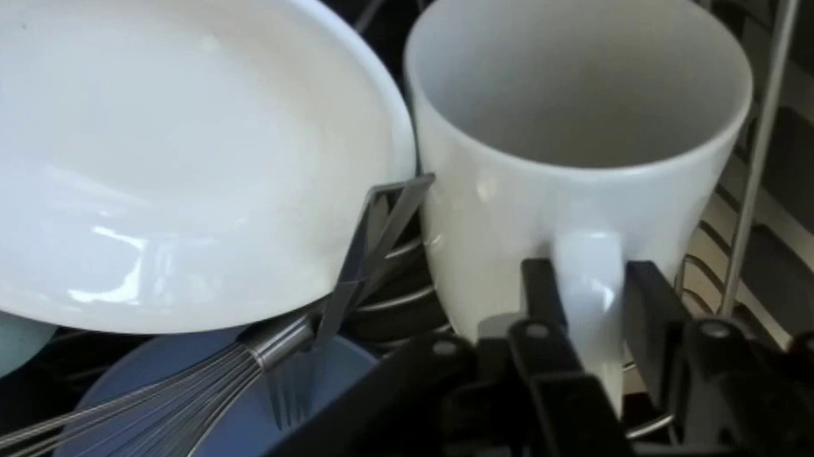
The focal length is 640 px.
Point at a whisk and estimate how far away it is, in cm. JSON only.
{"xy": [176, 408], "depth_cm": 24.6}
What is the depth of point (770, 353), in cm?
12.9
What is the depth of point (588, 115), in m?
0.219
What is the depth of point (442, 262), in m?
0.199
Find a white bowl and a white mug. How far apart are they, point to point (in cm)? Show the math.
White bowl: at (132, 128), depth ~ 17.7 cm
White mug: at (482, 216), depth ~ 16.8 cm
Difference across the image ~ 9.9 cm
Depth difference = 17.7 - 16.8 = 0.9 cm
Distance = sqrt(difference across the image**2 + depth difference**2) = sqrt(9.9**2 + 0.9**2) = 9.9 cm
